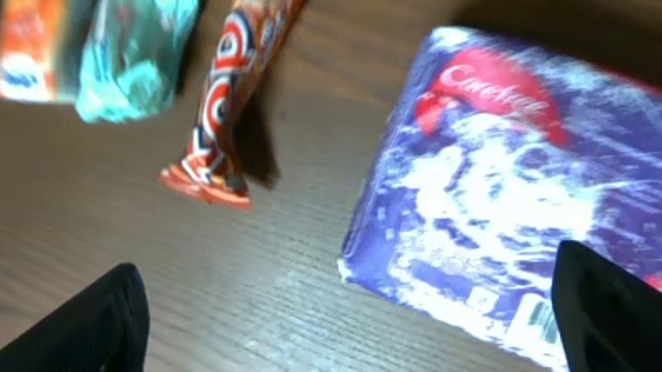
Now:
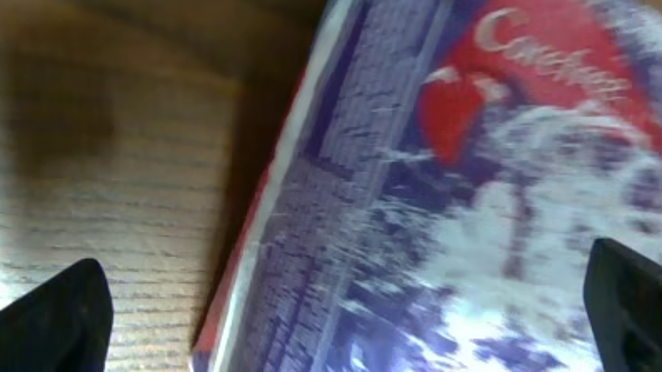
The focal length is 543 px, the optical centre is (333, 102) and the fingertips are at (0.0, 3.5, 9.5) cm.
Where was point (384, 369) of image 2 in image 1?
[393, 223]
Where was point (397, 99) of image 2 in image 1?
[408, 105]
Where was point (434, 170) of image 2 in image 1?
[419, 137]
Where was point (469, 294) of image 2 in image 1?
[426, 194]
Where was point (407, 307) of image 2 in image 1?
[403, 196]
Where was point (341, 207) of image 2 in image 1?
[384, 150]
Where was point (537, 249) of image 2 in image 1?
[466, 181]
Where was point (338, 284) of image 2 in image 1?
[377, 181]
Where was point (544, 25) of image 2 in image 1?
[485, 73]
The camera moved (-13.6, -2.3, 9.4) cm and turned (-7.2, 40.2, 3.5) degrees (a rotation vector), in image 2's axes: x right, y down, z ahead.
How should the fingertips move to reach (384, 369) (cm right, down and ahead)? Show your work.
In image 1: (393, 223)
Lens distortion: small
Without the rotation = (393, 223) rotated by (7.2, -40.2, -3.5) degrees = (-21, 175)
Disparity in x = -21 − 384 = -405 px
Pixels from centre = -21 − 333 = -354 px
Depth = (focal length × move right − pixels from centre × move ahead) / disparity = (543 × (-13.6) − (-354) × 9.4) / (-405) = (-7384.8 − (-3327.6)) / (-405) = -4057.2 / (-405) = 10.0 cm
Right of the camera = (x − centre x) × depth / focal length = (384 − 333) × 10.0 / 543 = 0.9 cm
Down from the camera = (y − centre y) × depth / focal length = (369 − 102) × 10.0 / 543 = 4.9 cm
From the fingertips = (right, down, depth) − fingertips = (0.9, 4.9, 10.0) − (0.0, 3.5, 9.5) = (0.9, 1.4, 0.5) cm
Is that point where the fingertips would close? maybe
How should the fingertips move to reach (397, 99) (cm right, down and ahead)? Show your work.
In image 1: (408, 105)
Lens distortion: small
Without the rotation = (408, 105) rotated by (7.2, -40.2, -3.5) degrees = (-15, 36)
Disparity in x = -15 − 397 = -412 px
Pixels from centre = -15 − 333 = -348 px
Depth = (focal length × move right − pixels from centre × move ahead) / disparity = (543 × (-13.6) − (-348) × 9.4) / (-412) = (-7384.8 − (-3271.2)) / (-412) = -4113.6 / (-412) = 10.0 cm
Right of the camera = (x − centre x) × depth / focal length = (397 − 333) × 10.0 / 543 = 1.2 cm
Down from the camera = (y − centre y) × depth / focal length = (99 − 102) × 10.0 / 543 = -0.1 cm
From the fingertips = (right, down, depth) − fingertips = (1.2, -0.1, 10.0) − (0.0, 3.5, 9.5) = (1.2, -3.6, 0.5) cm
Is that point where the fingertips would close? no
